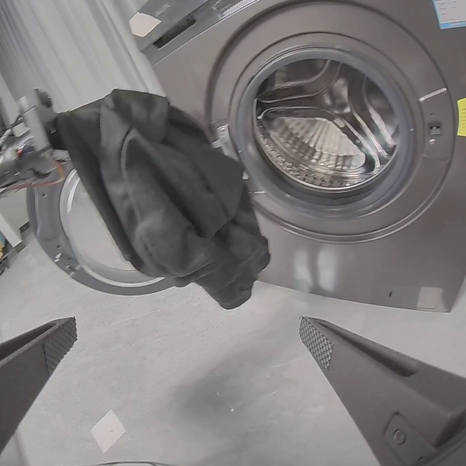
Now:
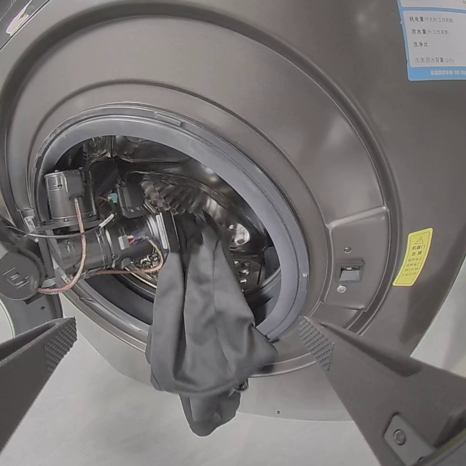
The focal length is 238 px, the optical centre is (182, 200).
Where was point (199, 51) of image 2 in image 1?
[357, 19]
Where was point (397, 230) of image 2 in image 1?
[452, 101]
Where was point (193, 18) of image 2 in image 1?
[354, 5]
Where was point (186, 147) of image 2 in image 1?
[351, 61]
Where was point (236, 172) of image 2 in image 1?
[375, 72]
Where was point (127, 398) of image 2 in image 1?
[258, 297]
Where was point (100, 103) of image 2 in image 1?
[303, 42]
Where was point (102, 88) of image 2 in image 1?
[305, 34]
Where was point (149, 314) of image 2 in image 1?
[302, 197]
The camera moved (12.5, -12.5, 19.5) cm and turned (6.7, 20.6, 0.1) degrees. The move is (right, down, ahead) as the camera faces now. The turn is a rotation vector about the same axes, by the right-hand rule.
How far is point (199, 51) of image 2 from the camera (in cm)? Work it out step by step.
In image 1: (357, 19)
Lens distortion: too large to triangulate
Depth by eye ≈ 12.5 cm
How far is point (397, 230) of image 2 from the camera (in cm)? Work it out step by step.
In image 1: (452, 101)
Lens distortion: too large to triangulate
Depth by eye ≈ 12.5 cm
